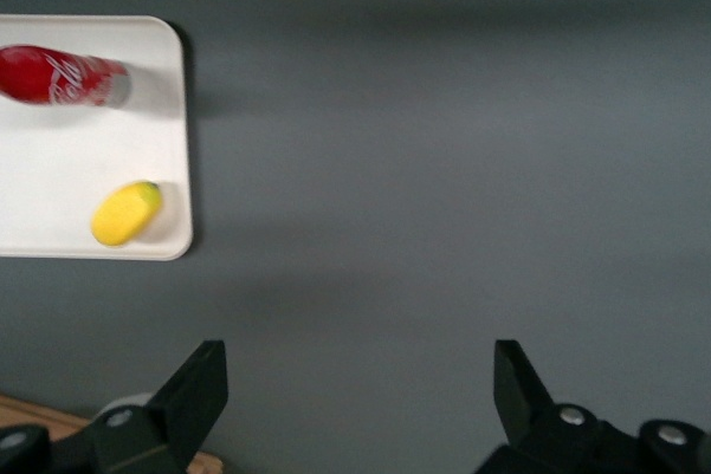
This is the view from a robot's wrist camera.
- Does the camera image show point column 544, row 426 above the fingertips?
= no
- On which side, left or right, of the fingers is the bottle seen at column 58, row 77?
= left
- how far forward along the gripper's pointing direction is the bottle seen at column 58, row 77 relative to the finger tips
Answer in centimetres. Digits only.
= 25.5
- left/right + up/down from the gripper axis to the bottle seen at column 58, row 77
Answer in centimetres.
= left by 27.6, then up by 12.2
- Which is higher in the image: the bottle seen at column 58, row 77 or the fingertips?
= the bottle seen at column 58, row 77
